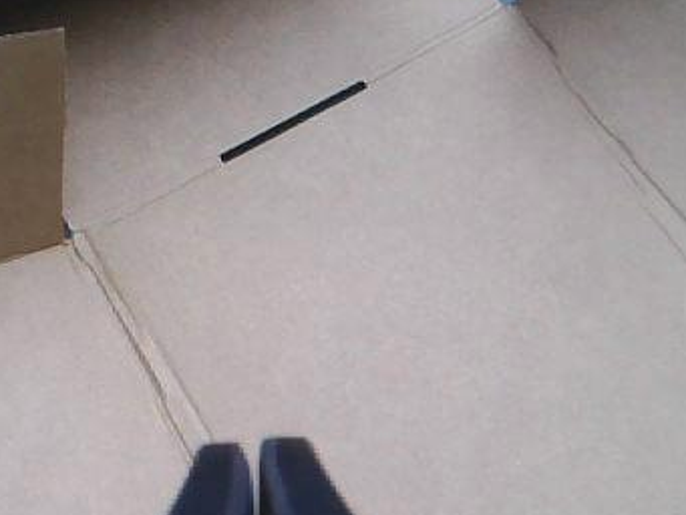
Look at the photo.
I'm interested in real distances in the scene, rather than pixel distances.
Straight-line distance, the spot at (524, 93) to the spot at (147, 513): 0.196 m.
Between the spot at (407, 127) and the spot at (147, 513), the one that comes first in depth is the spot at (147, 513).
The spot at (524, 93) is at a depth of 0.365 m.
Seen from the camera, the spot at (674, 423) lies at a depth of 0.317 m.
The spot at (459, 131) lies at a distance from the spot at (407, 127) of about 0.018 m.
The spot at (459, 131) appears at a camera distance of 0.360 m.
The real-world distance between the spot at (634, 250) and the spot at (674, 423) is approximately 0.058 m.
